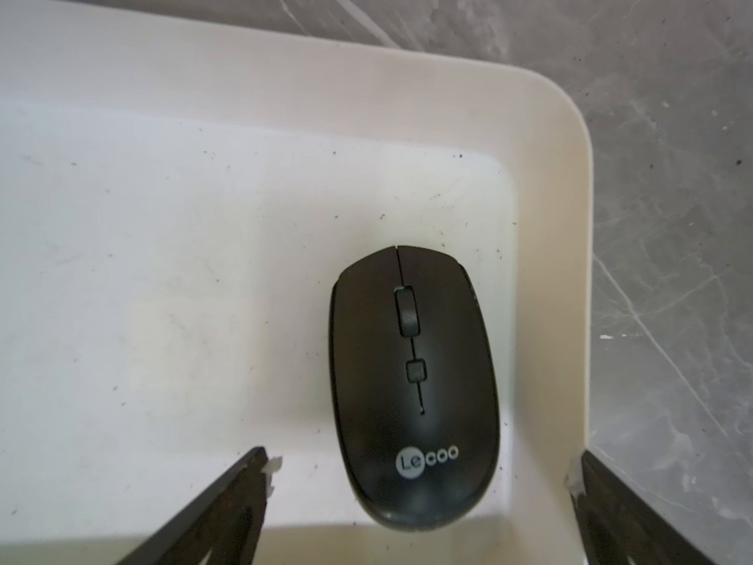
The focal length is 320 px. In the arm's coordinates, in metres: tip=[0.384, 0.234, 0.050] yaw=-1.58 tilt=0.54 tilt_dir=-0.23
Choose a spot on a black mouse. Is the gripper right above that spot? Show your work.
Black mouse: pixel (415, 401)
Going straight down, the gripper lands at: (409, 457)
Offset right in the image ≈ 0.003 m
Offset up in the image ≈ 0.015 m
Image right, in the arm's axes = (cos(yaw), sin(yaw)) = (cos(-1.58), sin(-1.58)) = (-0.009, -1.000)
Image up, in the arm's axes = (-sin(yaw), cos(yaw)) = (1.000, -0.009)
Move = offset right * image right + offset up * image up = 0.003 * (-0.009, -1.000) + 0.015 * (1.000, -0.009) = (0.015, -0.003) m
Goal = tip + move = (0.384, 0.234) + (0.015, -0.003) = (0.399, 0.231) m
Distance to move = sqrt(0.015^2 + (-0.003)^2) = 0.015 m
Lined up (within 0.02 m)? 0.015 < 0.02, so yes
